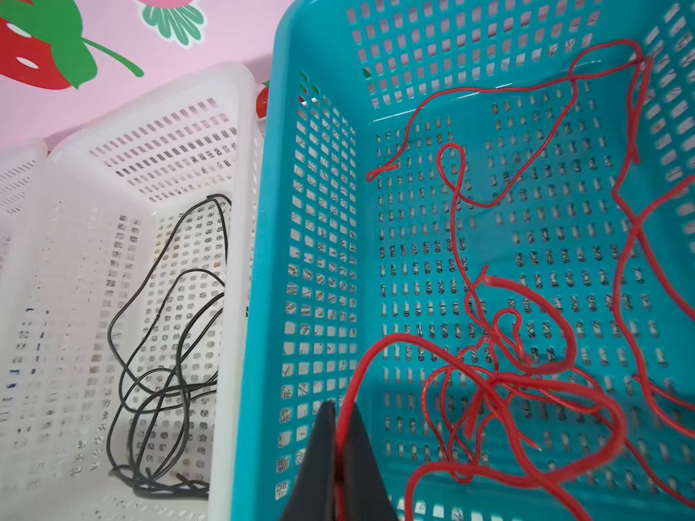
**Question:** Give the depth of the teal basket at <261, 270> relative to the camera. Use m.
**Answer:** Looks like 0.16 metres.

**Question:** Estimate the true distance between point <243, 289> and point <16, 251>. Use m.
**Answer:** Approximately 0.27 metres.

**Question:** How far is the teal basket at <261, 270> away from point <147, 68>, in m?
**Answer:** About 0.29 metres apart.

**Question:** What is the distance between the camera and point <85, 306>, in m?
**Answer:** Roughly 0.29 metres from the viewpoint.

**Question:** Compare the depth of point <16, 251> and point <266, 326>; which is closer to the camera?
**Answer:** Point <266, 326> is closer.

